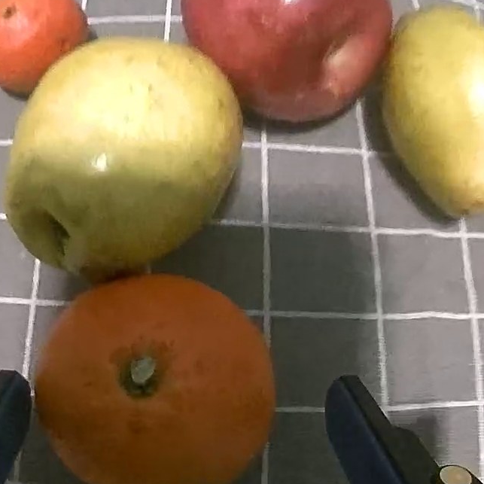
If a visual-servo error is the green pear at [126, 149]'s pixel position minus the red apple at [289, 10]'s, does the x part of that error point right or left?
left
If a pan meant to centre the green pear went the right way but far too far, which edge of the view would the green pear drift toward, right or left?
right
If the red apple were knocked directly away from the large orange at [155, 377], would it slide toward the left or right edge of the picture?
right
